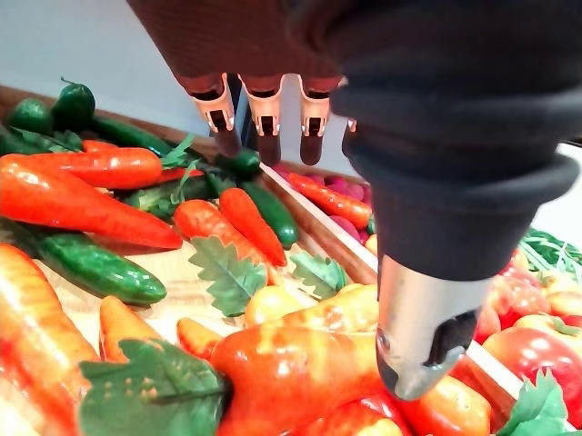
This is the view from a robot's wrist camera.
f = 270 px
| the point at (468, 270) depth | 65 millimeters |
| the point at (199, 29) depth (from camera) | 76 millimeters |
| Distance (the point at (115, 369), the point at (205, 403)) | 33 millimeters |
| lens-to-point at (528, 400) distance | 146 millimeters |
| the point at (115, 369) rearward offset from the point at (557, 64) | 52 millimeters |
